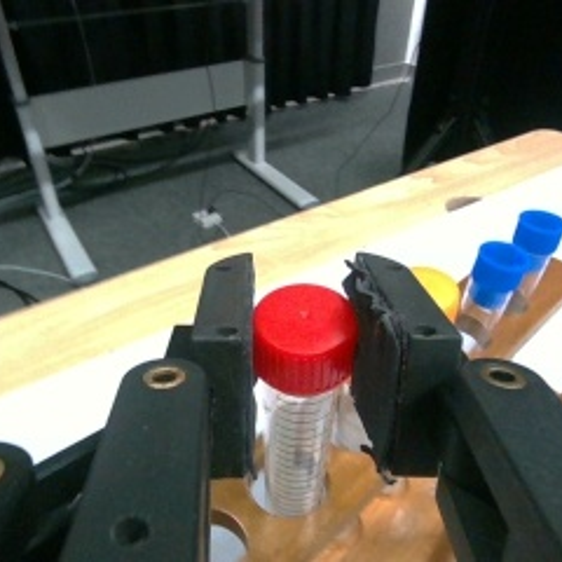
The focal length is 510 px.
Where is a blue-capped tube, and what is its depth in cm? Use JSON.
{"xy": [539, 230], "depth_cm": 17.9}
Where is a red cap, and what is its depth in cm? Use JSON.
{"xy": [305, 314], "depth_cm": 9.3}
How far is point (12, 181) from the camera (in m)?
1.857
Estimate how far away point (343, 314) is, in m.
0.094
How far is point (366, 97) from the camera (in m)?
2.529
